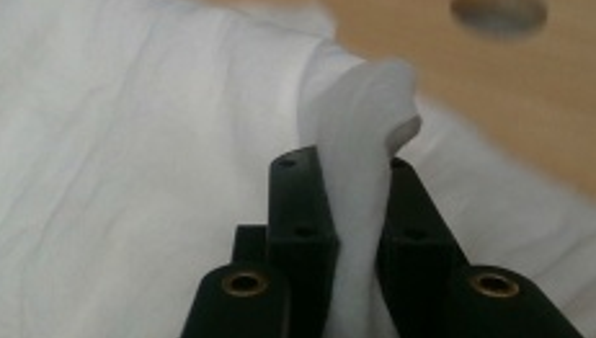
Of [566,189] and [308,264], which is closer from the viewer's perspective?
[308,264]

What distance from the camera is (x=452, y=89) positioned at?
0.264 meters

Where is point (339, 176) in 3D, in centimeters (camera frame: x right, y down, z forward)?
(0.7, 0.1, 9.2)

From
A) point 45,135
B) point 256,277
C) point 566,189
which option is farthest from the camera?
point 566,189

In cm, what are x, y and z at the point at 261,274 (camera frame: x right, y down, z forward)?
(-0.5, 1.4, 7.3)

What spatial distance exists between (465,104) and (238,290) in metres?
0.208

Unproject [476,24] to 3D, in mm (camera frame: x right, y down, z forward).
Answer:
(92, -75, 294)

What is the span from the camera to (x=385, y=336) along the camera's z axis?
0.261 ft

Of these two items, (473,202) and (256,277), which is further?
(473,202)

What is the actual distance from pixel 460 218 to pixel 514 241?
19mm

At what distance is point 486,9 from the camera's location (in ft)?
0.987

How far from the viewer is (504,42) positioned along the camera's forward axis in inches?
11.13

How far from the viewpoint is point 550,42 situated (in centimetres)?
28.1

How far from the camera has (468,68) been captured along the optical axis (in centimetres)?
27.1

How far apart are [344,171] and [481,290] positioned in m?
0.031

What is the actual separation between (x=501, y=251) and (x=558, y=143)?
0.073 metres

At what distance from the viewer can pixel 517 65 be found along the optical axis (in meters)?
0.271

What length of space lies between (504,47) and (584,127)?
5.9 centimetres

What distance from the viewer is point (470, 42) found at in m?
0.284

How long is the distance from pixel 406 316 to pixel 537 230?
5.46 inches

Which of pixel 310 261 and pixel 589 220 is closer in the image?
pixel 310 261

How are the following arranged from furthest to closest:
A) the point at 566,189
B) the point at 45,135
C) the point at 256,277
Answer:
the point at 566,189
the point at 45,135
the point at 256,277

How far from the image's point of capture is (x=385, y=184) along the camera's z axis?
0.293ft
